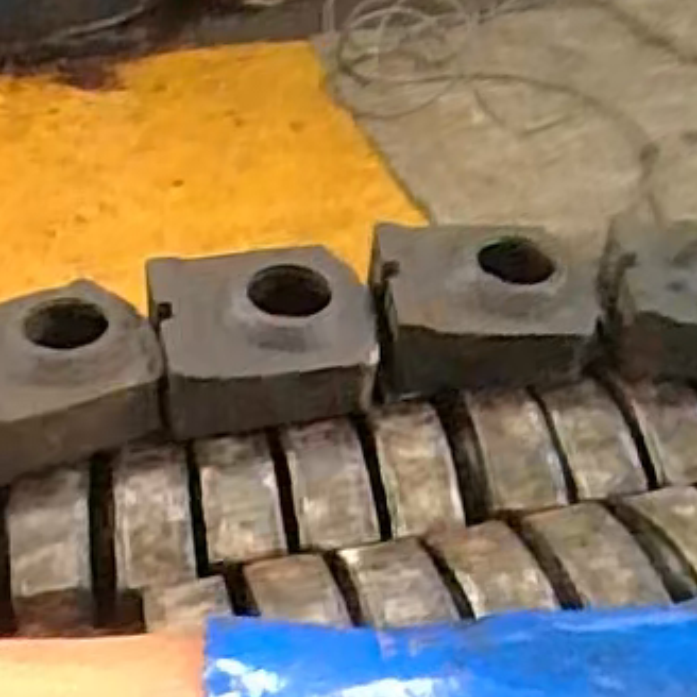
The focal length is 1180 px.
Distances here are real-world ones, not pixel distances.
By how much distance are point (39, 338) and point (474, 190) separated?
36.51 inches

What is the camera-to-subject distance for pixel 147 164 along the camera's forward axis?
1.859 metres

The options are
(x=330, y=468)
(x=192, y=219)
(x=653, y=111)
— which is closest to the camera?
(x=330, y=468)

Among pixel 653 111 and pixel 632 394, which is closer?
pixel 632 394

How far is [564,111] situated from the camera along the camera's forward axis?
1.961m

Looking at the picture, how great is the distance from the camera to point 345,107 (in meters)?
1.910

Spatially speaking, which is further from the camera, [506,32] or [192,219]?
[506,32]

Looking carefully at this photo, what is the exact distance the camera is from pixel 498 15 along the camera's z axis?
2.385 meters

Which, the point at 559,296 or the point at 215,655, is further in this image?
the point at 559,296

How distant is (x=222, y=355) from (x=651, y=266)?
40.0cm

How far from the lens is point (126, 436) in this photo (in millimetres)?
1005

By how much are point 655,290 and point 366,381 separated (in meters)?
0.270

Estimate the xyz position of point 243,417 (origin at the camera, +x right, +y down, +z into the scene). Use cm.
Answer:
(-9.1, 5.9, 101.2)

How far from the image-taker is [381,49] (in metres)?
2.068

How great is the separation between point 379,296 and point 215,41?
1290 mm

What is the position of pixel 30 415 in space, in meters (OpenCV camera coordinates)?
(-0.260, 0.055, 0.950)

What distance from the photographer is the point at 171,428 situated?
3.323 feet

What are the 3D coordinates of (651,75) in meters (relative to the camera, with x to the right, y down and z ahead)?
(0.499, -0.451, 2.006)

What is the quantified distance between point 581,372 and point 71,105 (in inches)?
48.08

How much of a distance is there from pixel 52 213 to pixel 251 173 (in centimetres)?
30.2

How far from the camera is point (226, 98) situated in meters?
1.990

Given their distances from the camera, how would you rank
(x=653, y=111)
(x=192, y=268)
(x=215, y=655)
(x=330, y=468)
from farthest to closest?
(x=653, y=111), (x=192, y=268), (x=330, y=468), (x=215, y=655)

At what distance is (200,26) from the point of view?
2.187 metres
